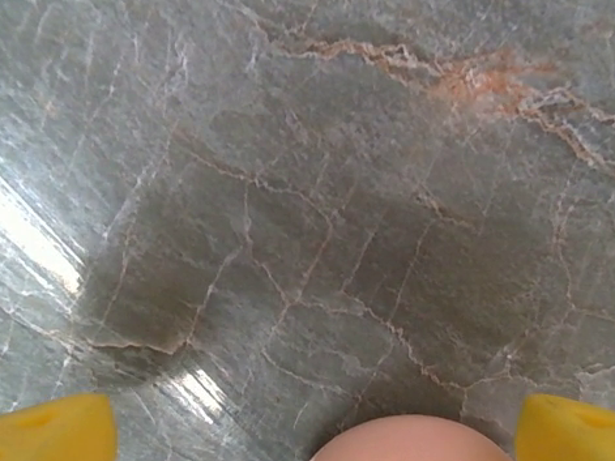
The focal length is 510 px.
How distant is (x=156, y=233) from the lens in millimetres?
94

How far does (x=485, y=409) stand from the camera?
105 millimetres

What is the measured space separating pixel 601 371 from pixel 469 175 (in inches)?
1.98

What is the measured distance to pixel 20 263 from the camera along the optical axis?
9.7 centimetres

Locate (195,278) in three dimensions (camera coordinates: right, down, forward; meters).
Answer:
(-0.021, 0.009, 0.097)

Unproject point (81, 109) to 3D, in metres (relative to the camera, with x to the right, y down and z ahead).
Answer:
(-0.039, -0.021, 0.088)

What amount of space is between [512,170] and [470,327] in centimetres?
3.1

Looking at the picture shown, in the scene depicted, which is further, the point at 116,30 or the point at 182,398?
the point at 182,398

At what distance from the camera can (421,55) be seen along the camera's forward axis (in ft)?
0.277

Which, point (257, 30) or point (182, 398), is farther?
point (182, 398)

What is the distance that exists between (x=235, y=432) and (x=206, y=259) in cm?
3.9

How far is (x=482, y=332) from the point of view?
0.326 ft

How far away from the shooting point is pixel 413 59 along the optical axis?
84 millimetres

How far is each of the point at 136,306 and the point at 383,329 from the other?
48 millimetres

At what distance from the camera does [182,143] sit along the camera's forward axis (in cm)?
8.9

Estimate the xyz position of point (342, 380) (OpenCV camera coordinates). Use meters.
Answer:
(0.007, 0.030, 0.103)

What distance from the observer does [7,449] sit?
0.071 meters

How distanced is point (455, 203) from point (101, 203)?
0.210 ft

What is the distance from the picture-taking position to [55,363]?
0.103 meters

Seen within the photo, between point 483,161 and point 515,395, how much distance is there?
0.049 metres
